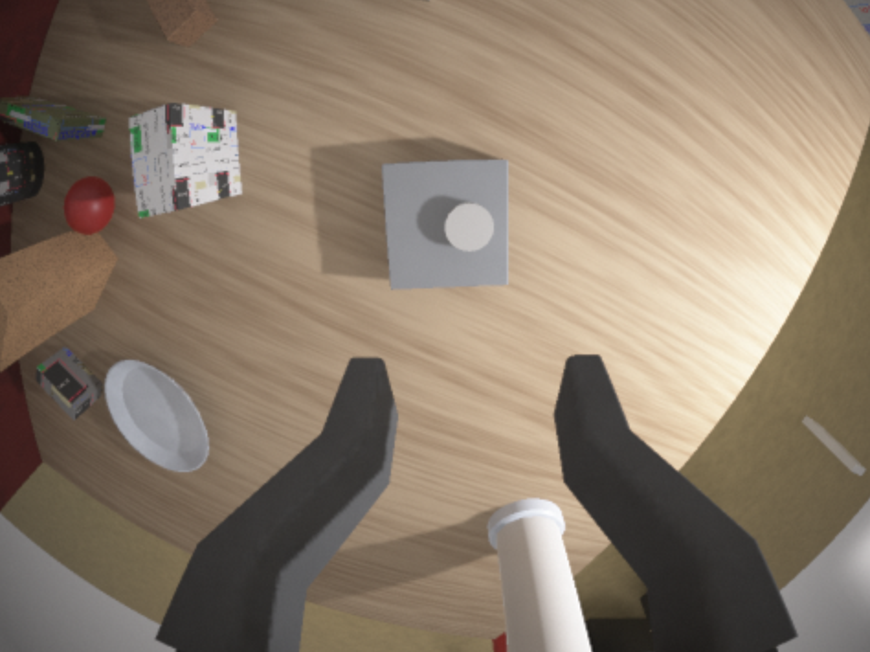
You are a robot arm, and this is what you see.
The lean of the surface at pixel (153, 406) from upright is 90 deg.
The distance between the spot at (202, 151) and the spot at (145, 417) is 12.9 inches.
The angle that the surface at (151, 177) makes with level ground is 0 deg.
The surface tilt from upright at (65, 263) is 0 deg.
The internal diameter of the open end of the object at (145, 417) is 5.7 inches.
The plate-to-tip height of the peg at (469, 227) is 0.3 inches.
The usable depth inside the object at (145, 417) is 0.6 inches.
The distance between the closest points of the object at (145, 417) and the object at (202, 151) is 6.9 inches.
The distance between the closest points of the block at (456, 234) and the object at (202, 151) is 4.8 inches.
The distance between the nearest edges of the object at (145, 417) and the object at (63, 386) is 0.8 inches.
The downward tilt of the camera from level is 66 deg.
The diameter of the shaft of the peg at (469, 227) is 1.3 inches.
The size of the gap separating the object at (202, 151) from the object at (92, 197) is 3.8 inches.
